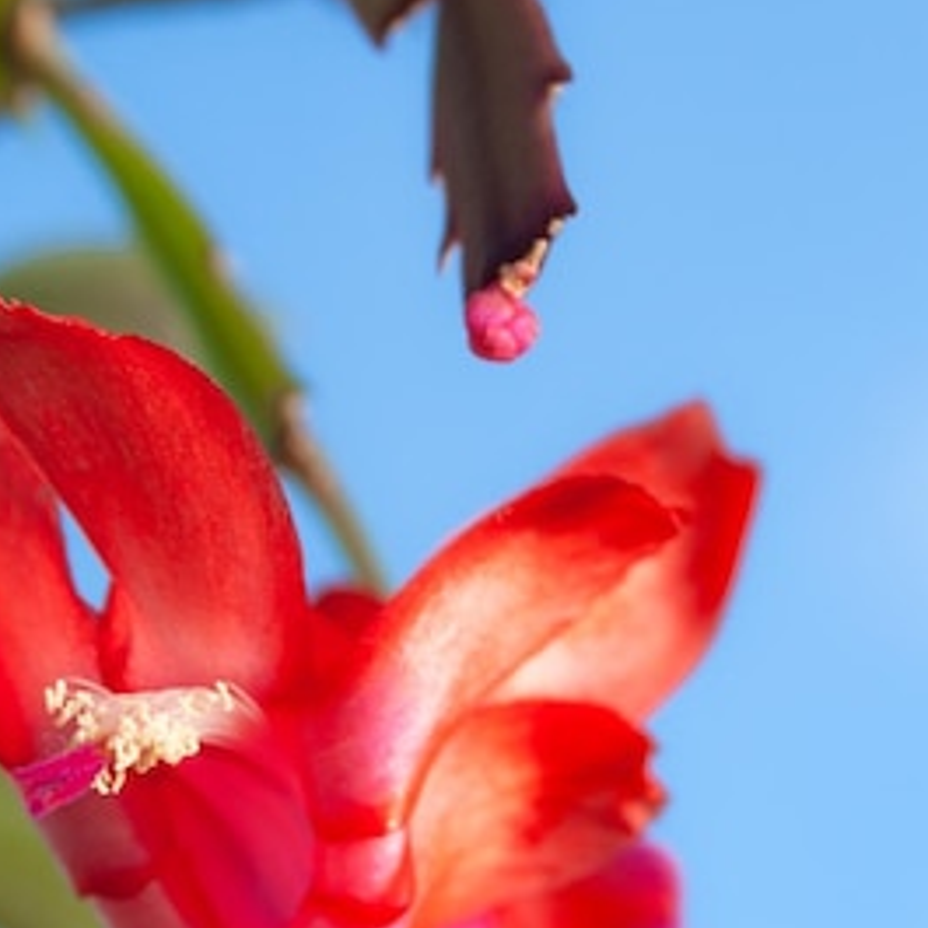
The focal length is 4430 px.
[request] Under 600 mm from the camera, the flower petal @ 5,583?
[reply] Yes
[request] How far off is the spot at pixel 646,600 from whoever took this picture? Measure in mm. Just the number.
[reply] 275
[request] Depth to the stamen @ 148,726, please. Measure in mm. Just the number.
[reply] 247
[request] I want to know how far the red petal @ 152,495 is from the camera. Measure in mm. Just the number.
[reply] 242
[request] Checking: how far is the red flower @ 358,758 from my camera right now? Measure in mm. Just the number.
[reply] 252
[request] What's the camera's distance to the spot at pixel 299,894? Measure in mm. Just the number.
[reply] 261
[request] Determine the distance from the flower petal @ 5,583 to the stamen @ 148,726. Measure in mm. Just the number.
[reply] 16
